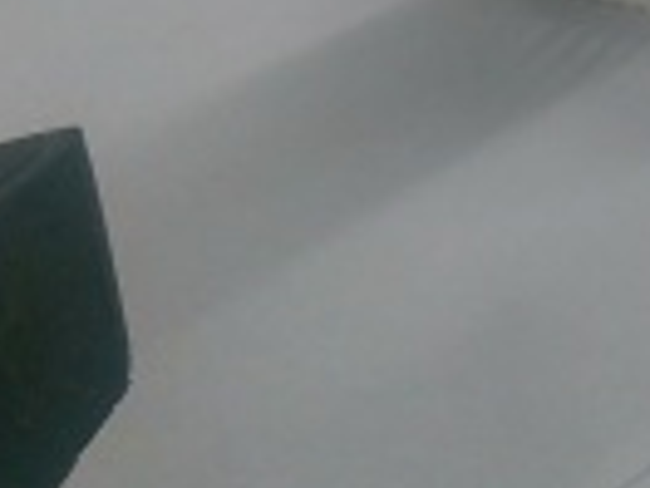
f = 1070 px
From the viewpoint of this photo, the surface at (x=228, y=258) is 0.258 meters away.
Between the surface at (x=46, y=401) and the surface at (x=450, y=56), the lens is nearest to the surface at (x=46, y=401).
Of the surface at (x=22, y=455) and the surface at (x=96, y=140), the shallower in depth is the surface at (x=22, y=455).
